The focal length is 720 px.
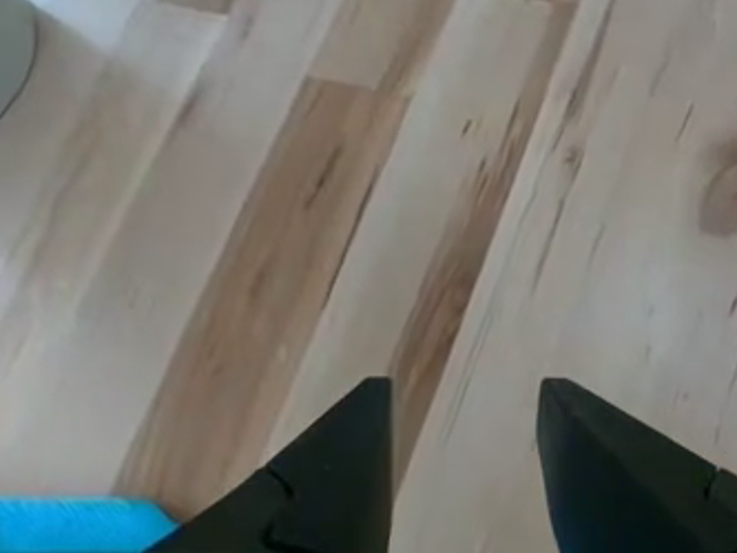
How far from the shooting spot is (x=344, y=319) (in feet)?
0.748

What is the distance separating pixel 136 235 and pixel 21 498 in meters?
0.095

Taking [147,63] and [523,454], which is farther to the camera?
[147,63]

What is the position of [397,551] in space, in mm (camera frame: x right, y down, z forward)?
(8, 77, 199)

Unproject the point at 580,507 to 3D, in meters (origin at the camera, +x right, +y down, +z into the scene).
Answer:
(0.026, 0.028, 0.085)

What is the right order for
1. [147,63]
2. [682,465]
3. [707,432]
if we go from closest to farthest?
[682,465]
[707,432]
[147,63]

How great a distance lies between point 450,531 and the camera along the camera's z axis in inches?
7.73

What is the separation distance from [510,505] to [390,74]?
0.152 metres

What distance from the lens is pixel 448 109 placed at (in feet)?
0.806

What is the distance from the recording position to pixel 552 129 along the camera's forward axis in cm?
23.2

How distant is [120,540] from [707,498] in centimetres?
18.6

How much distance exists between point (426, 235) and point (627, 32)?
0.098 m

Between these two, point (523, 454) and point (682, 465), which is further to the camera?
point (523, 454)

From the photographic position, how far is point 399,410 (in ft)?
0.698

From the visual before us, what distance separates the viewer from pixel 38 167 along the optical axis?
285 millimetres

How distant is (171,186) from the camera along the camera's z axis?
0.265 m

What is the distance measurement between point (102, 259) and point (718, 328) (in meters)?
0.205

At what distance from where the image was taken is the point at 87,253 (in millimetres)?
264

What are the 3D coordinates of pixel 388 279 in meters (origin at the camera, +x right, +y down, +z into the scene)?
(0.007, 0.001, 0.229)

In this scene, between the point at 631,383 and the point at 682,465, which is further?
the point at 631,383

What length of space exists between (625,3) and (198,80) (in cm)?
15.9

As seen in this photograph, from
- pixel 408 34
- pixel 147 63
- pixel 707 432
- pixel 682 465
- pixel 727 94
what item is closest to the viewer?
pixel 682 465

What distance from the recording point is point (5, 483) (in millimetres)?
239
